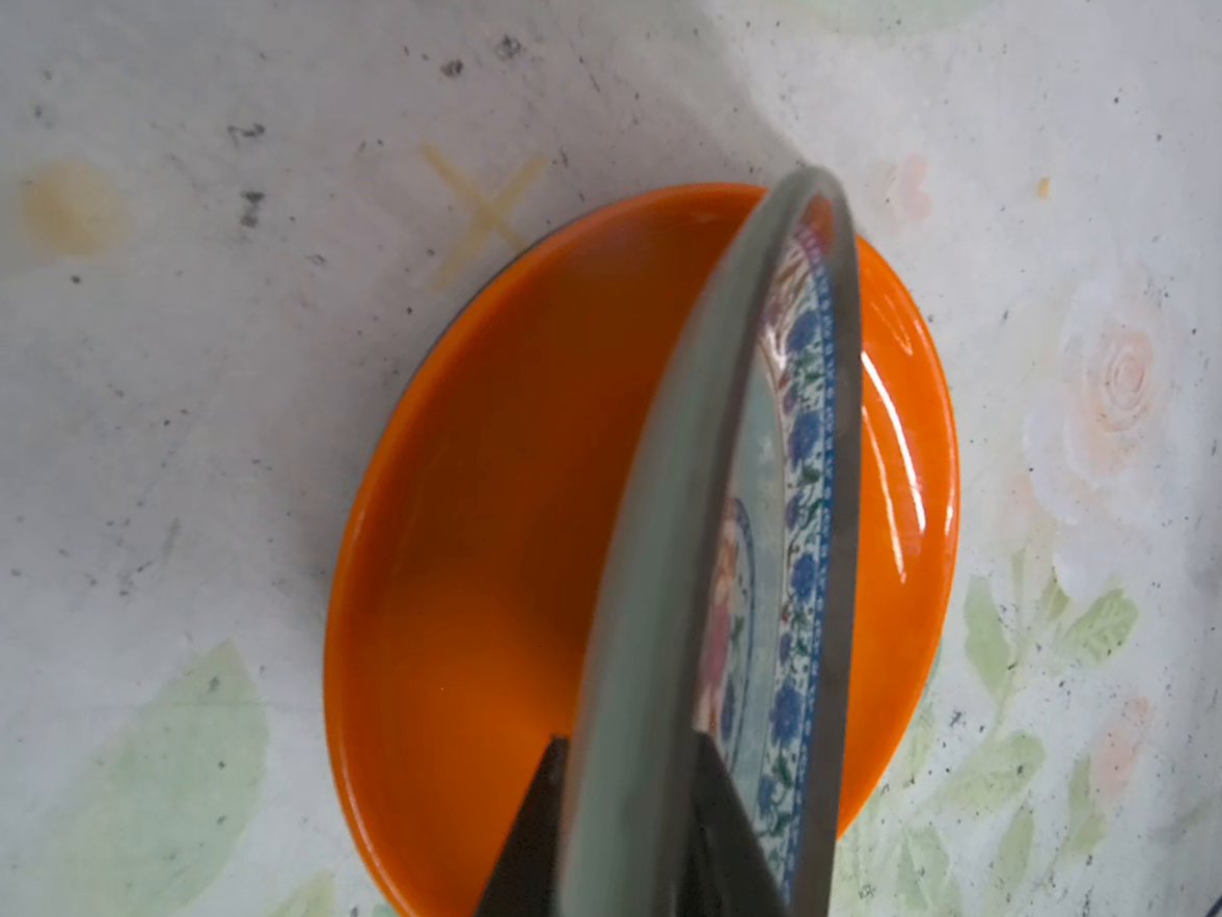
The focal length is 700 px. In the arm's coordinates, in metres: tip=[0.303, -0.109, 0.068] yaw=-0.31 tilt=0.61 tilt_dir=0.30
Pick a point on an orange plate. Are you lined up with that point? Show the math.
Orange plate: pixel (473, 550)
Going straight down, the gripper lands at: (484, 616)
Offset right in the image ≈ -0.006 m
Offset up in the image ≈ 0.019 m
Image right, in the arm's axes = (cos(yaw), sin(yaw)) = (cos(-0.31), sin(-0.31)) = (0.952, -0.305)
Image up, in the arm's axes = (-sin(yaw), cos(yaw)) = (0.305, 0.952)
Move = offset right * image right + offset up * image up = -0.006 * (0.952, -0.305) + 0.019 * (0.305, 0.952) = (0.000, 0.020) m
New position = tip + move = (0.303, -0.109) + (0.000, 0.020) = (0.303, -0.089) m
Length of the move = sqrt(0.000^2 + 0.020^2) = 0.02000 m
Lined up (within 0.02 m)? 0.02000 >= 0.02, so no
